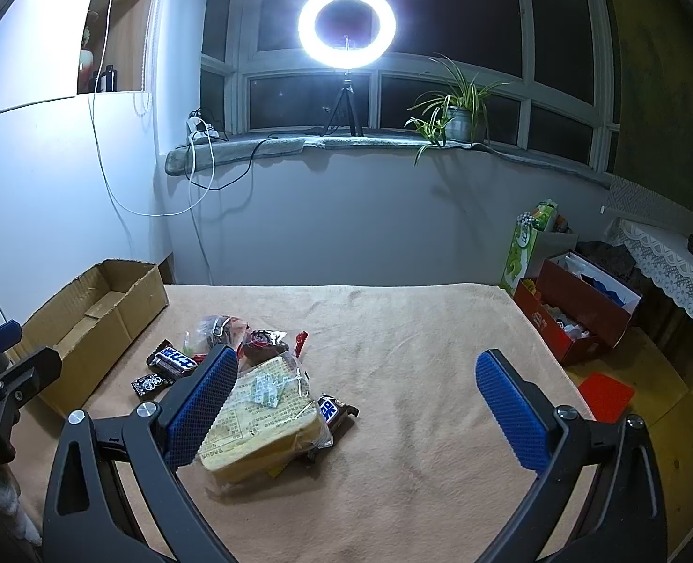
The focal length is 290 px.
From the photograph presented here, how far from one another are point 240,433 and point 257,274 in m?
0.714

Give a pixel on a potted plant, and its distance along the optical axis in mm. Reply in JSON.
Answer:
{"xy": [456, 107], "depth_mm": 591}

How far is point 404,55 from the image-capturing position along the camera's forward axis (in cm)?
108.4

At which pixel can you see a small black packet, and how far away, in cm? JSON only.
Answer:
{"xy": [152, 383], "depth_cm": 23.9}

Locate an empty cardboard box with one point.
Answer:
[95,318]

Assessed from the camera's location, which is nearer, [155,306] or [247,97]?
[155,306]

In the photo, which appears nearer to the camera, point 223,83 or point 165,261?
point 165,261

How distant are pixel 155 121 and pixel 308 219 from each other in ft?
1.846

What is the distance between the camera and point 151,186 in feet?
2.173

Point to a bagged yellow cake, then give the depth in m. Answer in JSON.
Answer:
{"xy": [259, 421], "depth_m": 0.190}

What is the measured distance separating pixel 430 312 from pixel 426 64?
1380 millimetres

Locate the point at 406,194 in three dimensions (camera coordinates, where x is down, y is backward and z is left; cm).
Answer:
(-23.3, -74.2, -16.1)

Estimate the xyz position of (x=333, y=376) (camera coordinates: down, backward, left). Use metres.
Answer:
(0.098, -0.287, 0.014)

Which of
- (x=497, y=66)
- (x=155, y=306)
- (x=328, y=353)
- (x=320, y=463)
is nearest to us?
(x=320, y=463)

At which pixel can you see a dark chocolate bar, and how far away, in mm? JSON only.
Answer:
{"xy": [173, 358], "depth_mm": 265}

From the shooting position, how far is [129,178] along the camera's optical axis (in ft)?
1.830

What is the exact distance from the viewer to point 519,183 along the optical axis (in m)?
0.716

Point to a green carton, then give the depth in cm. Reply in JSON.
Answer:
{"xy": [524, 252], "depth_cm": 75.5}

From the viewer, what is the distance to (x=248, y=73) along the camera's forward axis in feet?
3.660

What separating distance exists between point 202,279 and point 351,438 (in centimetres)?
81.2

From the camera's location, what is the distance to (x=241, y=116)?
1241 mm

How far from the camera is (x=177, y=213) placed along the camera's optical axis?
0.755 metres

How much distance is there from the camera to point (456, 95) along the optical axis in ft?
1.974
